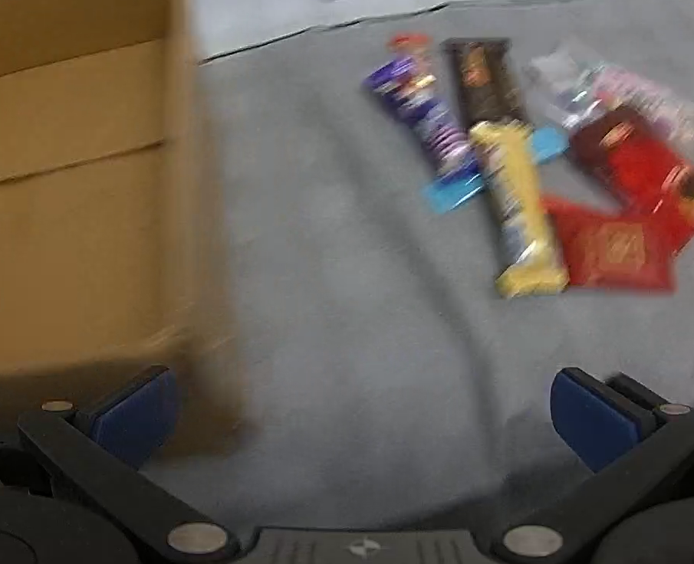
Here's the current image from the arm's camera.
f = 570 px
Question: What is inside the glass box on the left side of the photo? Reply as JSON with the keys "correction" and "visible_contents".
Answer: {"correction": "The box on the left is cardboard, not glass.", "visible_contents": "Nothing can be seen in the part of the box that is in view."}

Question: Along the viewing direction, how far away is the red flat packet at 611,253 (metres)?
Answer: 0.343

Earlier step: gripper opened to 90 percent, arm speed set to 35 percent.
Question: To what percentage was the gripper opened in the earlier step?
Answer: 90 percent

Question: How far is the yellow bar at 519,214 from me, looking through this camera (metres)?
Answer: 0.347

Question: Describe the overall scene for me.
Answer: A gripper with two open, blue-padded fingers is held over a grey surface. A cardboard box stands on the left, and a loose pile of colourful wrapped items lies at the upper right. The picture is somewhat blurred.

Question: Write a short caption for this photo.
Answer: Gripper facing wrapped snacks beside a cardboard box

